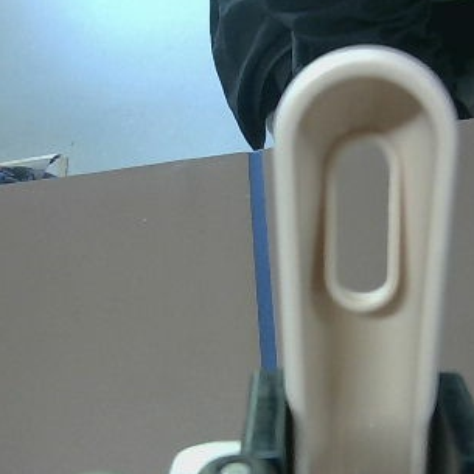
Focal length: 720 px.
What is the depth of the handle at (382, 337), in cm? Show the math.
True size ≈ 3.0 cm
Edges: (282, 337), (437, 337)
Size in pixels = 437 - 282 = 155 px
Depth = focal length * true size / size in pixels = 720 * 3.0 / 155 = 13.9 cm
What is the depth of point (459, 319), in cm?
41.8
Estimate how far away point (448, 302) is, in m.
0.423
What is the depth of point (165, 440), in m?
0.417
